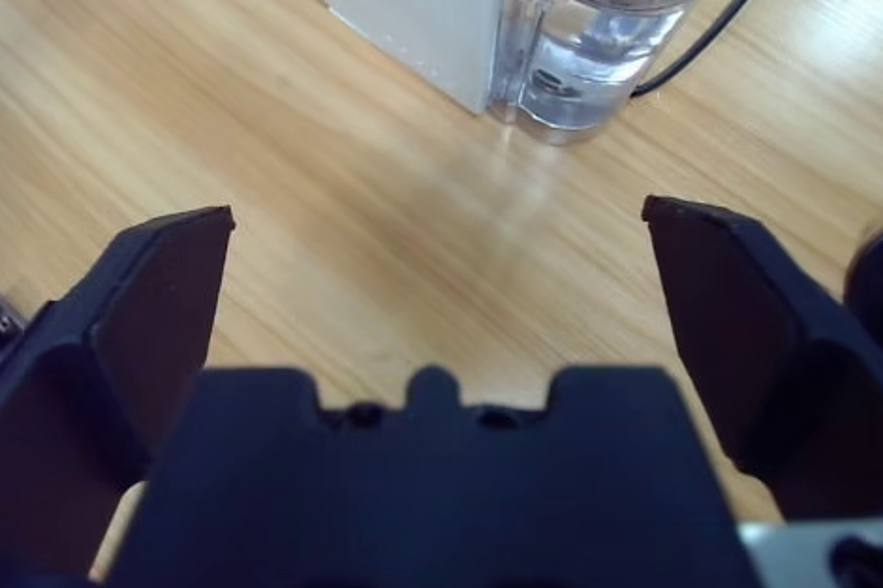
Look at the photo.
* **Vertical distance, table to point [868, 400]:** 0.255 m
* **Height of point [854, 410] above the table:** 0.252 m
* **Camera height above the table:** 0.327 m
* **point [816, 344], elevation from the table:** 0.251 m
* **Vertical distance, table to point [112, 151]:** 0.000 m
